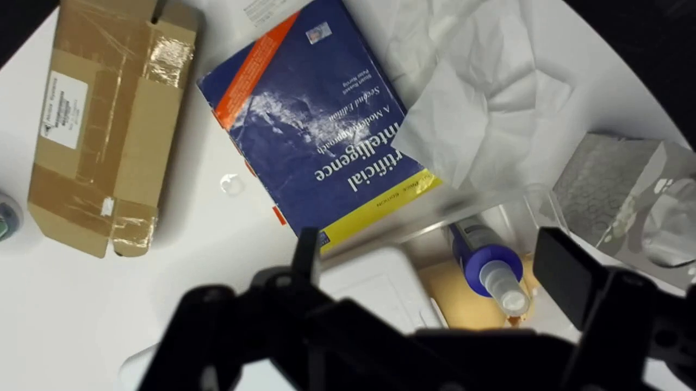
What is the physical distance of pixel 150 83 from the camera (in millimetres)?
430

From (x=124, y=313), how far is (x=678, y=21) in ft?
4.75

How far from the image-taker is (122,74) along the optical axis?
0.43m

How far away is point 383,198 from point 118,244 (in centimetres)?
31.2

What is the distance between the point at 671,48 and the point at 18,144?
4.774 ft

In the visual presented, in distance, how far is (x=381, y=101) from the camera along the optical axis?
1.416ft

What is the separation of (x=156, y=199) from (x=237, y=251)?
0.12m

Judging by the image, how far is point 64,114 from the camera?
0.44 m

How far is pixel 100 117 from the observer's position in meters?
0.43

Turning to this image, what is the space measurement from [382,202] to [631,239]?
0.24 m

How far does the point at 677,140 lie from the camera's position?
18.16 inches

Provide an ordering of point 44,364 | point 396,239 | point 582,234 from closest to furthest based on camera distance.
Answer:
1. point 582,234
2. point 396,239
3. point 44,364

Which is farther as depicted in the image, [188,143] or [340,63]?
[188,143]

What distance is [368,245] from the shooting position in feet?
1.62

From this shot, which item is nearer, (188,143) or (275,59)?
(275,59)

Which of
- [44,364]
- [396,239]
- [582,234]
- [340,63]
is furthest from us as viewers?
[44,364]

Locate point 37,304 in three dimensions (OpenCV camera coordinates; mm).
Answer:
(-436, 150, 555)

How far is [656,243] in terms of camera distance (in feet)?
1.16

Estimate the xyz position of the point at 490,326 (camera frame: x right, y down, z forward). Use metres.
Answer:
(0.152, 0.142, 0.435)

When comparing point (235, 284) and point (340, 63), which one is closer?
point (340, 63)

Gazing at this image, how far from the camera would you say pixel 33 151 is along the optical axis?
0.50m

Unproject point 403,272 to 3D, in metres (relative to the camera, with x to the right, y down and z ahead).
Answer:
(0.048, 0.071, 0.371)

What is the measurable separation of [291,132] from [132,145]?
0.576 feet
